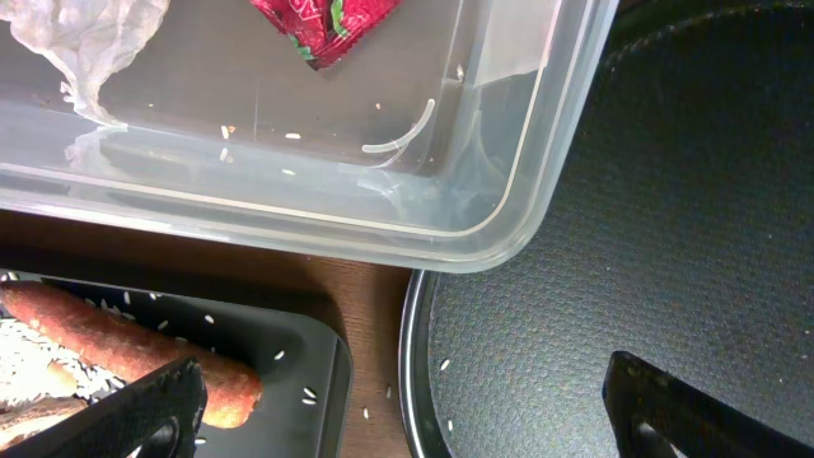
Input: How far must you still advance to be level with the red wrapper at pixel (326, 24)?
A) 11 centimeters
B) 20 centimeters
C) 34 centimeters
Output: A) 11 centimeters
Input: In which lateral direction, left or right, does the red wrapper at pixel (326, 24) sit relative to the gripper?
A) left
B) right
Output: A) left
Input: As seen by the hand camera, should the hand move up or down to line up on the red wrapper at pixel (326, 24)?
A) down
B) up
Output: B) up
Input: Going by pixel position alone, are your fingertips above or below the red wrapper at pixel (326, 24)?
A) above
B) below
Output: B) below
